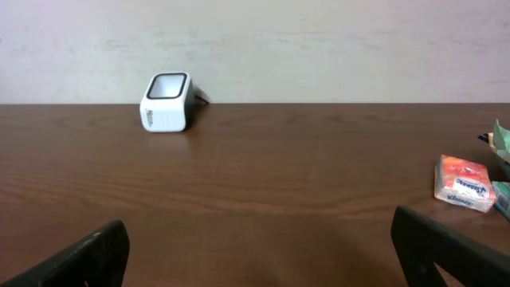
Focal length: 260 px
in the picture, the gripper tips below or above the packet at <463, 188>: below
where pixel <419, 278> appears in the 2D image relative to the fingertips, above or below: below
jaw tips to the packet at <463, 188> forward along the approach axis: 18.6 centimetres
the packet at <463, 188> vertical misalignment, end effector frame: 10.6 centimetres down
